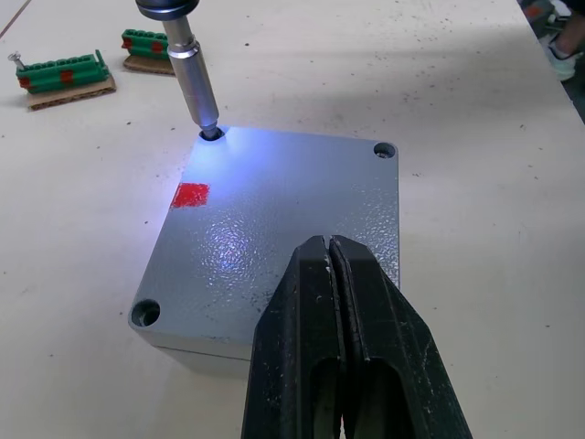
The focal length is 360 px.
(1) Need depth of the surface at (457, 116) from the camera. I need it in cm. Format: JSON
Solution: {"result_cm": 21.3}
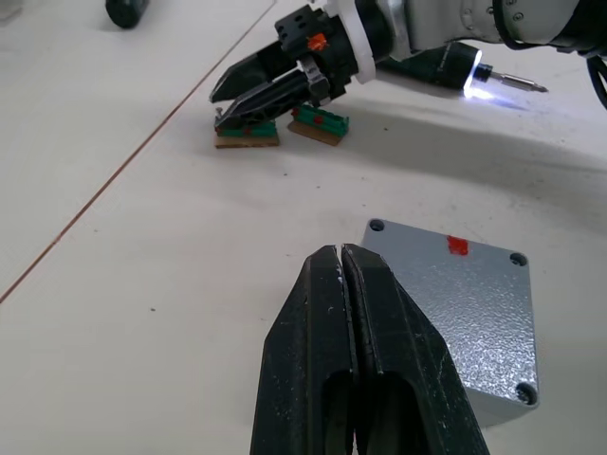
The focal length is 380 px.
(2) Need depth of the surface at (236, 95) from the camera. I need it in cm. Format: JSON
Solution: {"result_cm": 28.5}
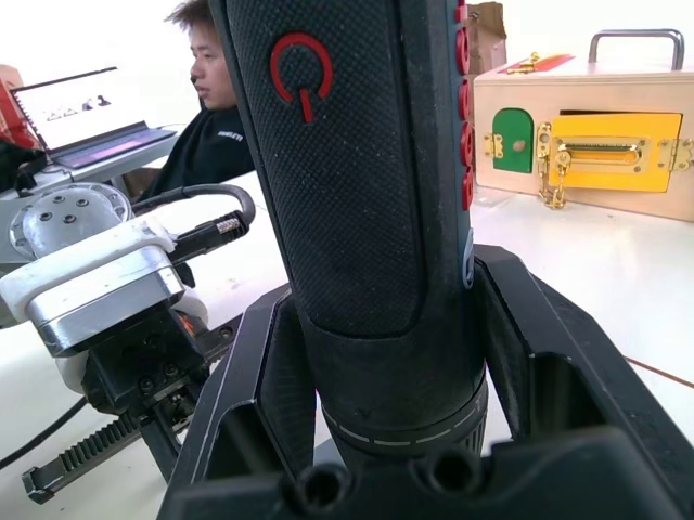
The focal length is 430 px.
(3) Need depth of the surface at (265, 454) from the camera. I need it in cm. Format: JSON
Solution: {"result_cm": 6.3}
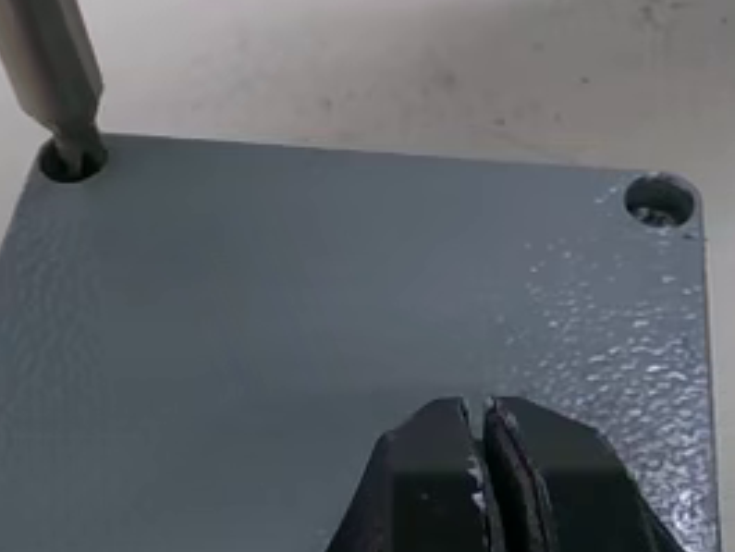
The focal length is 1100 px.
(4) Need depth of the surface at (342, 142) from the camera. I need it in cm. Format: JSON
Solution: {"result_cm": 19.8}
